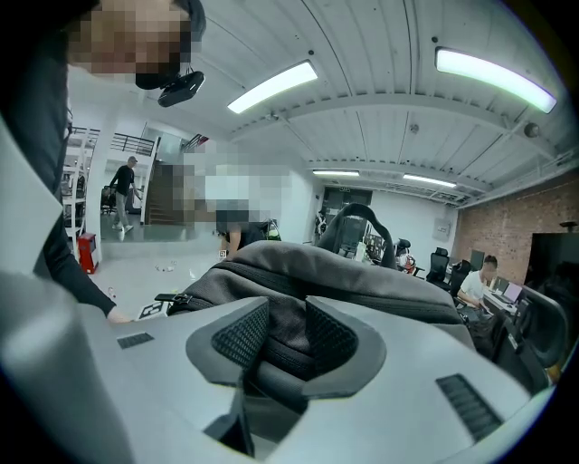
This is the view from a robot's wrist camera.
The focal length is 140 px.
**Checking: how far is the point at x=294, y=214 from my camera right now, in feet? Number only.**
13.2

**What's the depth to the point at x=330, y=106, in feet? Number only.**
4.7

**20 ft: is the point at x=359, y=164 farther than that from the camera?**
No.

**What's the spatial distance between the point at x=404, y=151 and the point at x=367, y=136, in feet? Number only.**
2.9

**So which is further, the point at x=367, y=136 or the point at x=389, y=179?**
point at x=389, y=179

